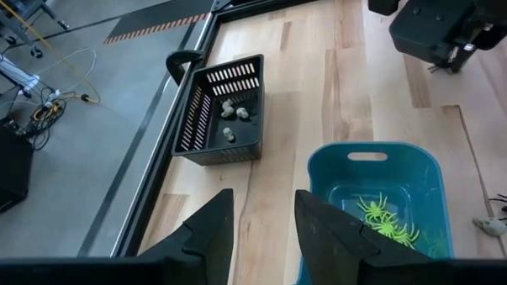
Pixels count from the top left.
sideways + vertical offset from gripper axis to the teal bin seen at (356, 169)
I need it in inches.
right: 4.1 in, down: 2.0 in
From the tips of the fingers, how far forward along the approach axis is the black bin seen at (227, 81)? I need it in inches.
~12.9 in
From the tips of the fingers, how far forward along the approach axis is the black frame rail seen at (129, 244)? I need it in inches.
~6.8 in
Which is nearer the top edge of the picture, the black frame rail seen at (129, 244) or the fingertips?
the fingertips
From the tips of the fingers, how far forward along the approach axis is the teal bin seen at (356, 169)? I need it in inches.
~5.9 in
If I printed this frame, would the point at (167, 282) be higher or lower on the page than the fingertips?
lower
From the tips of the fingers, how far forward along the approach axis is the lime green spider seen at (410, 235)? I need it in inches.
~4.0 in
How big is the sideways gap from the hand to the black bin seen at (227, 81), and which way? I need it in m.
left: 0.031 m
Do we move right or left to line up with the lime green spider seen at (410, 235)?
right
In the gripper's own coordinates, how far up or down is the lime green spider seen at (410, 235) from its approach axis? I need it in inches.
down: 3.7 in
